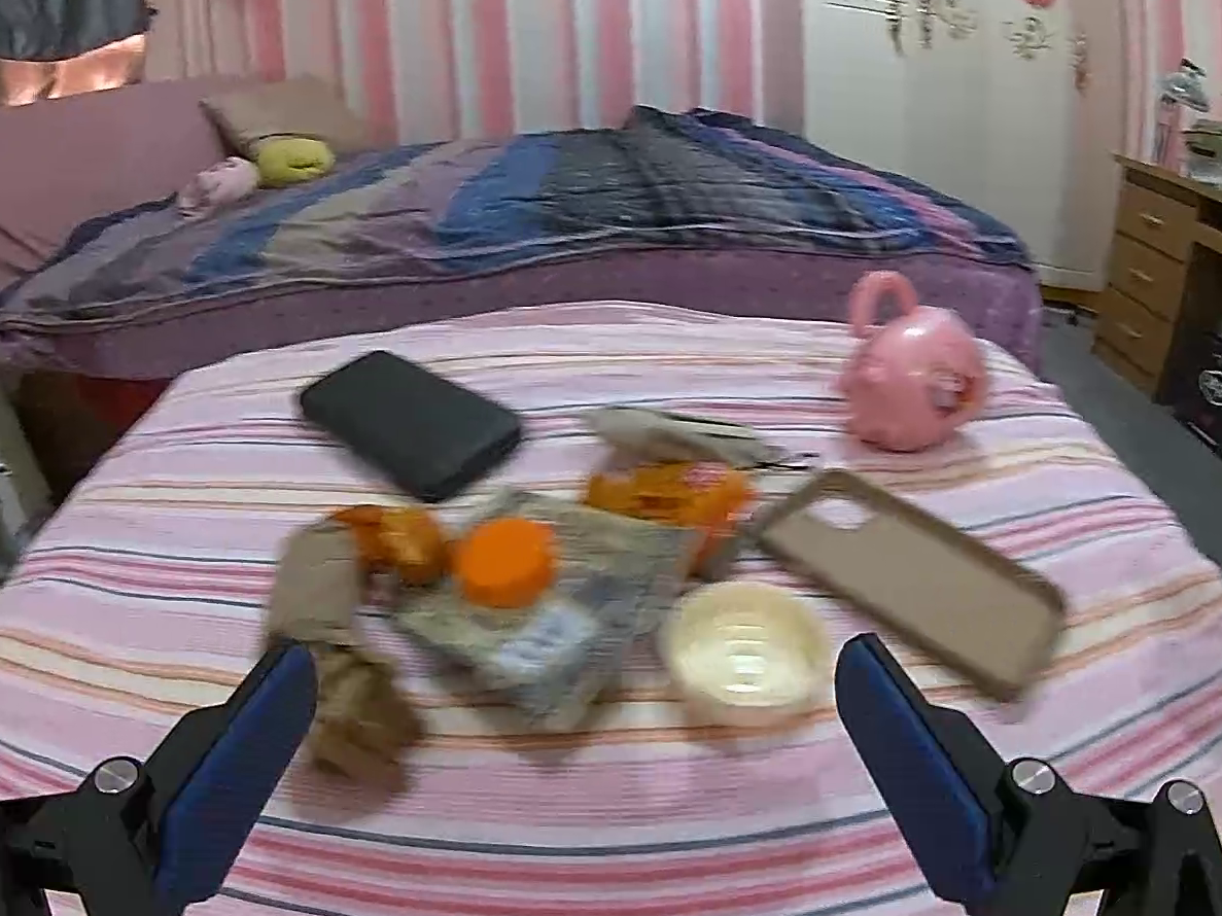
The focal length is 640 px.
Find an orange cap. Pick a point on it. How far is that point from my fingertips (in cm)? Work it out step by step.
Where the fingertips would meet: pixel (570, 632), depth ≈ 13.1 cm
Orange cap: pixel (507, 561), depth ≈ 24.5 cm
Ahead = object depth - fingertip depth = 24.5 - 13.1 = 11.4 cm
Right of the fingertips ≈ -2.5 cm
Down from the fingertips ≈ 0.2 cm
Total distance = √(ahead² + right² + down²) = √(11.4² + (-2.5)² + 0.2²) = 11.7 cm
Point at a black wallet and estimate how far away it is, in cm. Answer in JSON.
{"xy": [426, 431], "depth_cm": 35.7}
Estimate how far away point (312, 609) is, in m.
0.21
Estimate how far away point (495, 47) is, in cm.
231.6
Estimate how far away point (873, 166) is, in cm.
195.2
